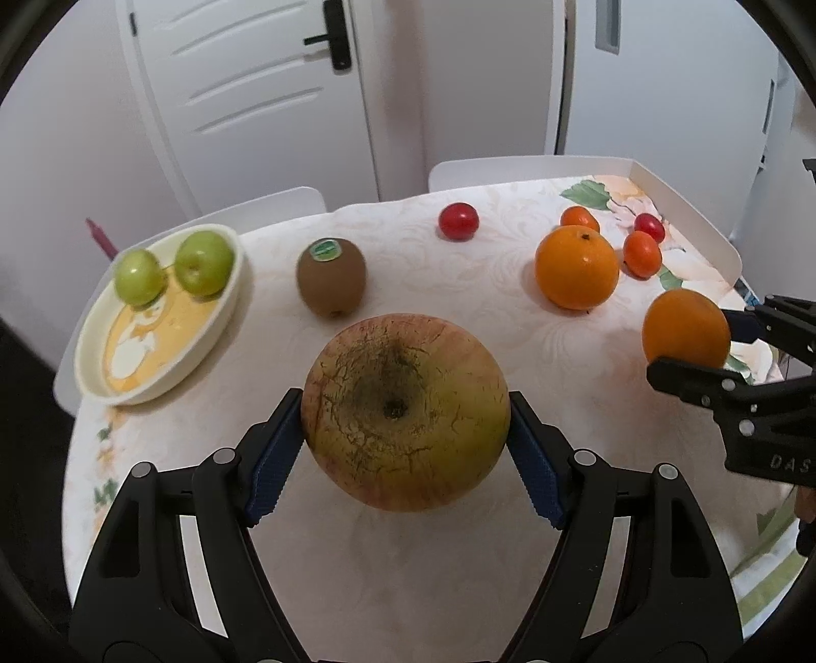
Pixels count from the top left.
farthest of the cream dish at (174, 340) and the big yellow-red apple at (406, 408): The cream dish
the kiwi at (332, 278) - width: 4.6 centimeters
Euclidean the big yellow-red apple at (406, 408)–the bench at (408, 561): 9.0 centimeters
